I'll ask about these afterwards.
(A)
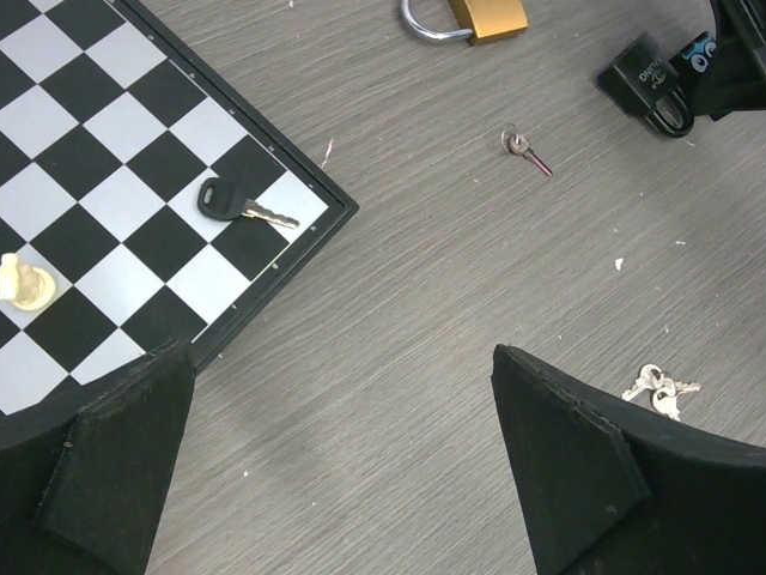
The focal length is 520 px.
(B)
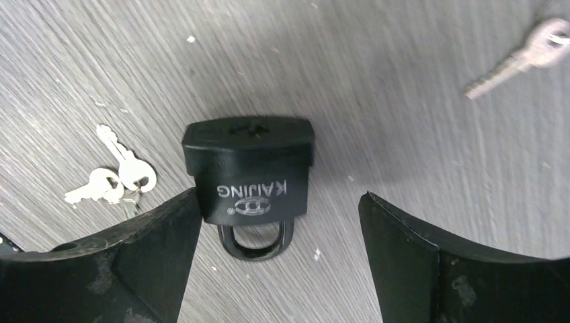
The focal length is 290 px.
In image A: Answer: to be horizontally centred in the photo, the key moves right.
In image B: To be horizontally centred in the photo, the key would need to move left.
